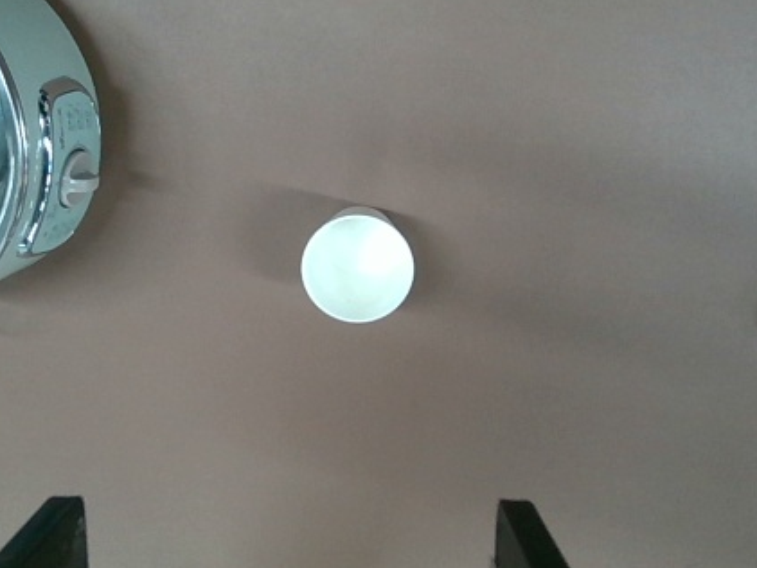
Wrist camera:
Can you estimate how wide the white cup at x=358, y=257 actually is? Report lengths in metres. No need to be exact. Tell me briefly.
The span of the white cup at x=358, y=257 from edge to edge is 0.08 metres.
